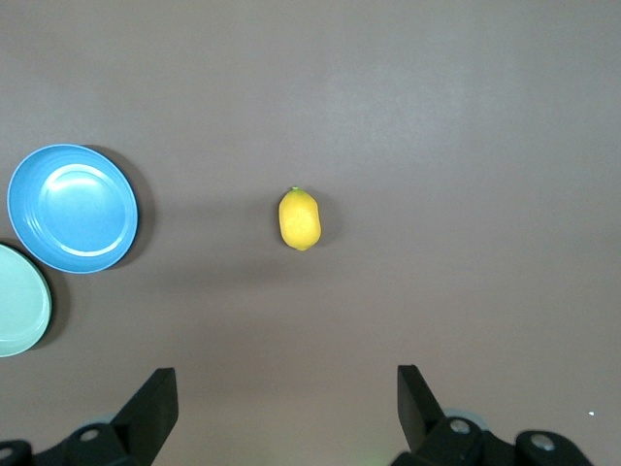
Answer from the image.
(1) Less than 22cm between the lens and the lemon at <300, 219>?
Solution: no
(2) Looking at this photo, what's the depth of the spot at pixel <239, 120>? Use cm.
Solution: around 55.2cm
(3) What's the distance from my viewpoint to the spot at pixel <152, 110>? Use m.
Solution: around 0.552m
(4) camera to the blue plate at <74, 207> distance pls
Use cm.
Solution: around 57.7cm
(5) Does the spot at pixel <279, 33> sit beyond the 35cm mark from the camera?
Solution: yes
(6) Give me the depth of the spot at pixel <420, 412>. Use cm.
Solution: around 11.6cm
